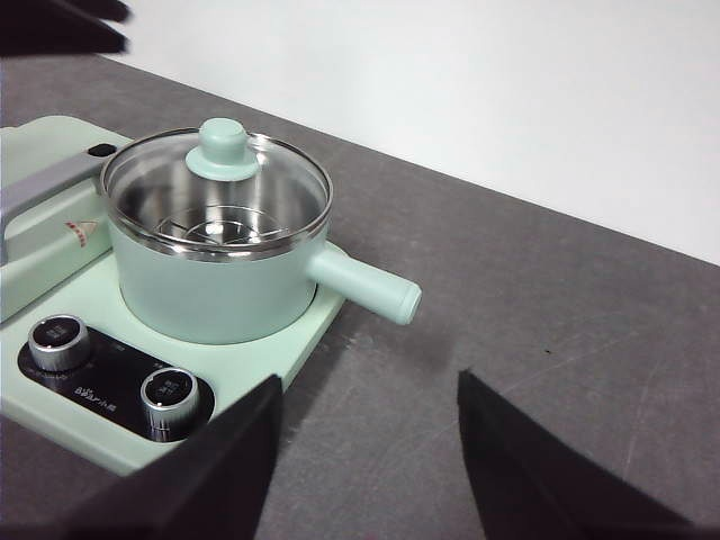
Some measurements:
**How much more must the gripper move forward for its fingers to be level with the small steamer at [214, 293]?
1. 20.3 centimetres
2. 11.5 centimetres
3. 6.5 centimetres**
1. 20.3 centimetres

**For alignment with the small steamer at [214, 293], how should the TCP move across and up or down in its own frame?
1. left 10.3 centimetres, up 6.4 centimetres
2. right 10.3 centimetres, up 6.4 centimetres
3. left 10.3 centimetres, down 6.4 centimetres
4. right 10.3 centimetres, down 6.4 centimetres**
3. left 10.3 centimetres, down 6.4 centimetres

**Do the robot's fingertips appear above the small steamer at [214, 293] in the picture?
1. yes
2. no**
2. no

